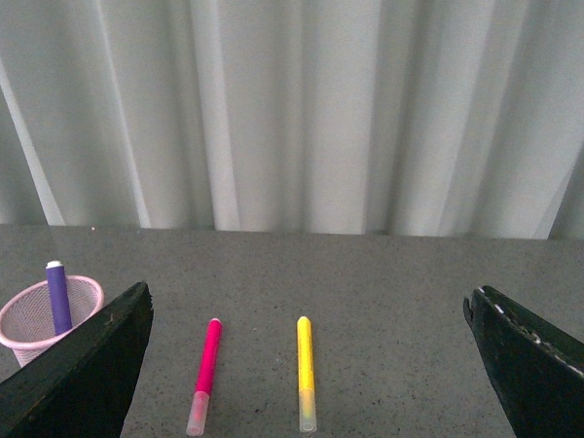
- From the camera's angle, does the purple pen at 54,270 head right if it's pushed at the pink pen at 204,396?
- yes
- Picture this frame reflected across its vertical center line. On which side of the purple pen at 54,270, right or left, does the pink pen at 204,396 land?
- left
- Cutting away the image from the top down, is the purple pen at 54,270 gone before the pink pen at 204,396?
- yes
